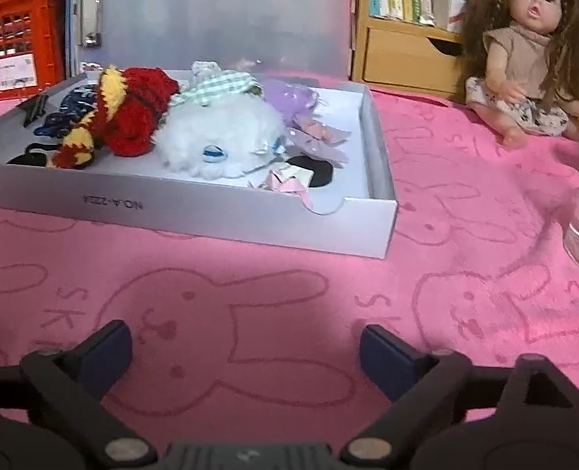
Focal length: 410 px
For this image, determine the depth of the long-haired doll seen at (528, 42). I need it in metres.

0.398 m

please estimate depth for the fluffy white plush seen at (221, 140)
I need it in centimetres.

25.4 cm

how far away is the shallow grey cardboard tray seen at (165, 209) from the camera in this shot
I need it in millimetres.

211 mm

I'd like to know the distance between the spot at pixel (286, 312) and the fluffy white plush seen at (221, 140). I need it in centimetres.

12.4 cm

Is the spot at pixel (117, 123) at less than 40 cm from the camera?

yes

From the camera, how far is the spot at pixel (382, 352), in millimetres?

126 mm

